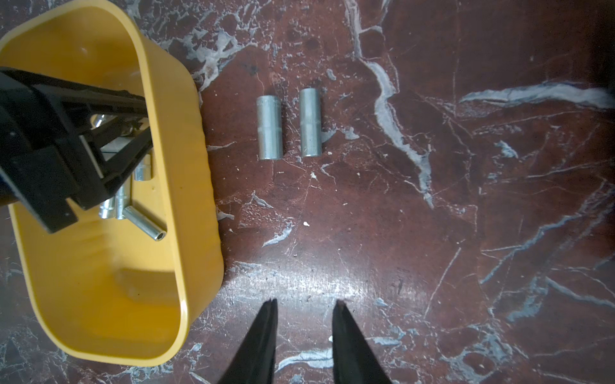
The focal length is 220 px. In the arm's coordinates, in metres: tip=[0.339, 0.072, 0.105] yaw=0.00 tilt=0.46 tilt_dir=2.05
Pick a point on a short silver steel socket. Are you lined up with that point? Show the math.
Short silver steel socket: pixel (133, 215)
Spot straight below the gripper: (328, 245)
Offset right in the image ≈ -0.197 m
Offset up in the image ≈ 0.017 m
Image right, in the arm's axes = (cos(yaw), sin(yaw)) = (cos(0.00), sin(0.00)) = (1.000, 0.000)
Image up, in the arm's axes = (-sin(yaw), cos(yaw)) = (0.000, 1.000)
Move = offset right × image right + offset up × image up = -0.197 × (1.000, 0.000) + 0.017 × (0.000, 1.000) = (-0.197, 0.017) m
Target = tip + move = (0.339, 0.072) + (-0.197, 0.017) = (0.142, 0.089) m
Length of the move = √((-0.197)² + 0.017²) = 0.198 m
Lined up (within 0.02 m)? 0.198 ≥ 0.02, so no
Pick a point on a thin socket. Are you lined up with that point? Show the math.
Thin socket: pixel (267, 103)
Spot straight below the gripper: (328, 245)
Offset right in the image ≈ -0.047 m
Offset up in the image ≈ 0.109 m
Image right, in the arm's axes = (cos(yaw), sin(yaw)) = (cos(0.00), sin(0.00)) = (1.000, 0.000)
Image up, in the arm's axes = (-sin(yaw), cos(yaw)) = (0.000, 1.000)
Move = offset right × image right + offset up × image up = -0.047 × (1.000, 0.000) + 0.109 × (0.000, 1.000) = (-0.047, 0.109) m
Target = tip + move = (0.339, 0.072) + (-0.047, 0.109) = (0.292, 0.181) m
Length of the move = √((-0.047)² + 0.109²) = 0.119 m
Lined up (within 0.02 m)? 0.119 ≥ 0.02, so no
